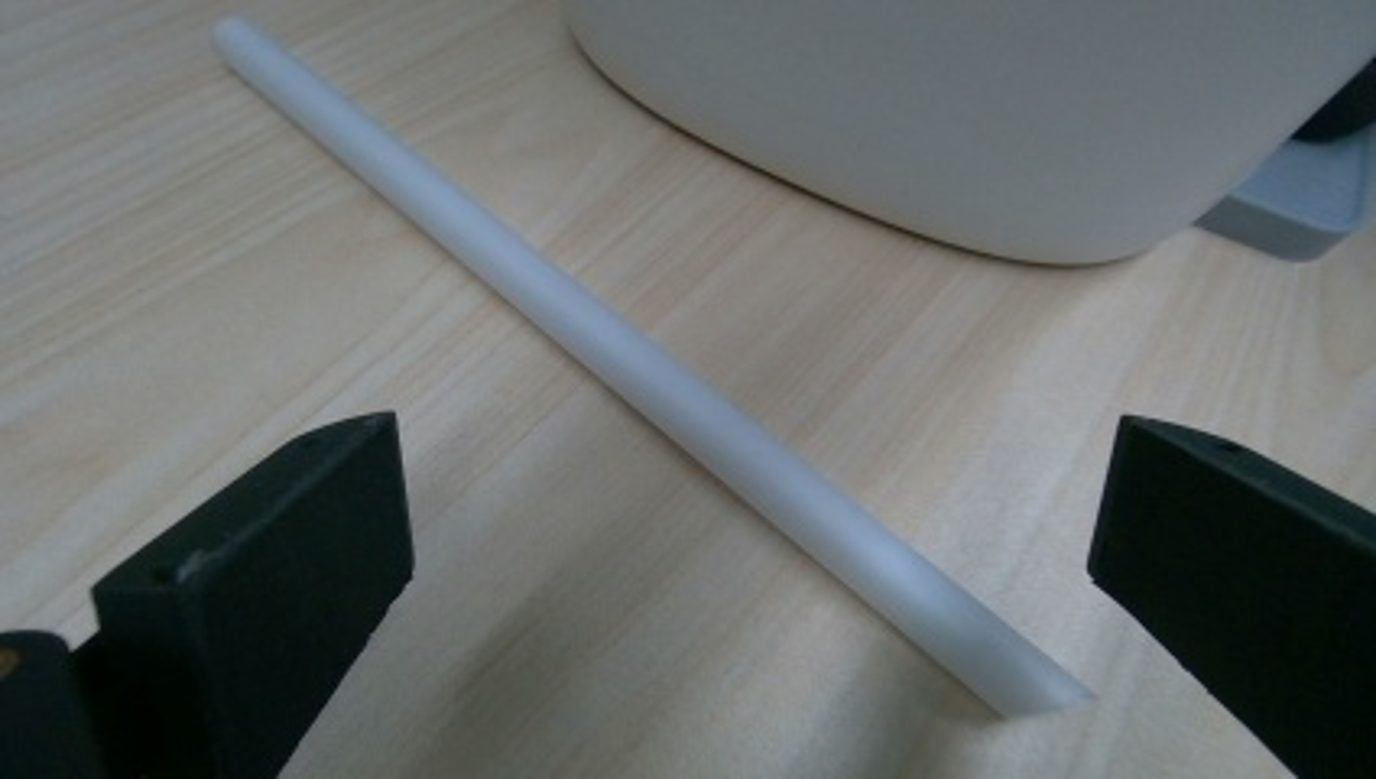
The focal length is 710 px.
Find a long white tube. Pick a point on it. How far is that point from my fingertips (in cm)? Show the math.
Where the fingertips would meet: pixel (752, 430), depth ≈ 11.2 cm
Long white tube: pixel (939, 615), depth ≈ 11.1 cm
Forward = object depth - fingertip depth = 11.1 - 11.2 = -0.1 cm
Right of the fingertips ≈ 3.0 cm
Down from the fingertips ≈ 2.9 cm
Total distance = √(forward² + right² + down²) = √((-0.1)² + 3.0² + 2.9²) = 4.2 cm
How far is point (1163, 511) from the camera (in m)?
0.07
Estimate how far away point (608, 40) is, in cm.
16.8
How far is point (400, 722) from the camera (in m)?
0.10
